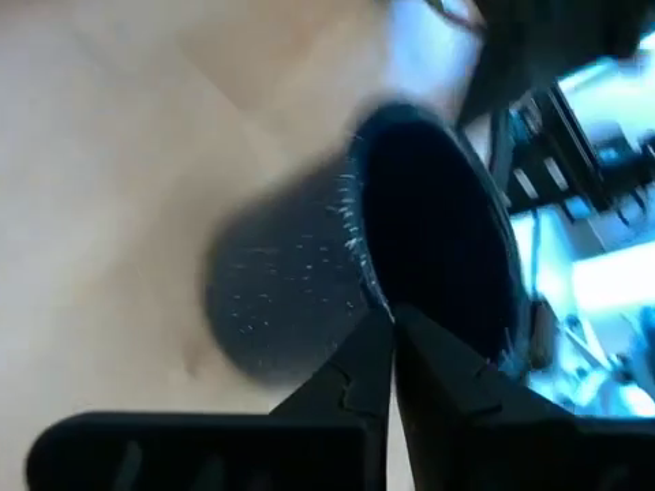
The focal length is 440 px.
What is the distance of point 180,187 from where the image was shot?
0.183m

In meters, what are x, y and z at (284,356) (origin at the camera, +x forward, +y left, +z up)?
(0.196, 0.019, -0.049)

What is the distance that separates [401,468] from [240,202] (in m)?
0.162

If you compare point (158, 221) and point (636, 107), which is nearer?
point (158, 221)

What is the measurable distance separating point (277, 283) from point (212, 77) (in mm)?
102

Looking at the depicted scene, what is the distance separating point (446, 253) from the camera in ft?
0.630

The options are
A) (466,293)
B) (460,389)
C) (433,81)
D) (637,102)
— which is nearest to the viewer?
(460,389)

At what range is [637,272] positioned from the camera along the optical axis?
265.2 cm

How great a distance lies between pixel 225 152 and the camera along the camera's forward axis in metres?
0.205

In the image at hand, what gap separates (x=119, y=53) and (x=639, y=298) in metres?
3.058

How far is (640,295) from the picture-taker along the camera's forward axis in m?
2.535

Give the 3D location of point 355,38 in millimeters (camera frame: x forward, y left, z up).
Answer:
(312, -20, 146)

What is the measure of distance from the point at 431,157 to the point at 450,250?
4.1cm

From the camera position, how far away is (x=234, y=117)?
213 millimetres

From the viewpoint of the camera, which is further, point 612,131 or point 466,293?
point 612,131

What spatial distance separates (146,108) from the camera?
0.596 feet

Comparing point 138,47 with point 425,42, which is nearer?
point 138,47

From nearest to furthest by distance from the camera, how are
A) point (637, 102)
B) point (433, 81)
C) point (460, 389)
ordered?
point (460, 389)
point (433, 81)
point (637, 102)

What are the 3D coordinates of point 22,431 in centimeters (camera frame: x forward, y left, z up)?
(12.6, 8.7, -5.3)

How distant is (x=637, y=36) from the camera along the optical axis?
15.6 cm

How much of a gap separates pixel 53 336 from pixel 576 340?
304.1cm

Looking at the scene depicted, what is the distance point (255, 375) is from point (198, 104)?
0.122 m

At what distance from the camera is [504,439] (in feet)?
0.143
